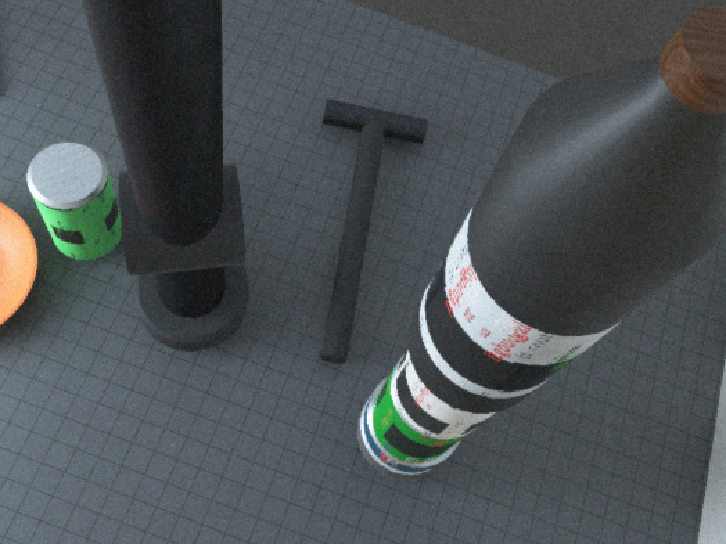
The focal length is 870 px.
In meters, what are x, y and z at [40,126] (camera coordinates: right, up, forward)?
(-0.330, 0.149, 0.883)

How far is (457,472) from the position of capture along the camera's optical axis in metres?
0.809

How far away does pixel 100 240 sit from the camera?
2.638ft

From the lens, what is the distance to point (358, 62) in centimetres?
96.3

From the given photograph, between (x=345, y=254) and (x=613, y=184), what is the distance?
56.1 centimetres

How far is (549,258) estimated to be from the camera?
13.07 inches

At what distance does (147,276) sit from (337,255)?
7.39 inches

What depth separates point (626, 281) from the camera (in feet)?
1.069

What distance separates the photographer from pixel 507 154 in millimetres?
343

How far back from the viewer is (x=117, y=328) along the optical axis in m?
0.816

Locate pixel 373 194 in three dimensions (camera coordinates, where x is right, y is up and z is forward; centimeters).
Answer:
(1.1, 7.9, 88.3)

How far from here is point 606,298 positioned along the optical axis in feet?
1.124

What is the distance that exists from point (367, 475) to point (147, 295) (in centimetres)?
25.8

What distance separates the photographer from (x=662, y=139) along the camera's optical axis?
0.282 meters

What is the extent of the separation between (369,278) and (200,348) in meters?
0.179

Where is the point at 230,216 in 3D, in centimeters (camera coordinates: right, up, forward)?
(-9.7, 4.1, 63.5)
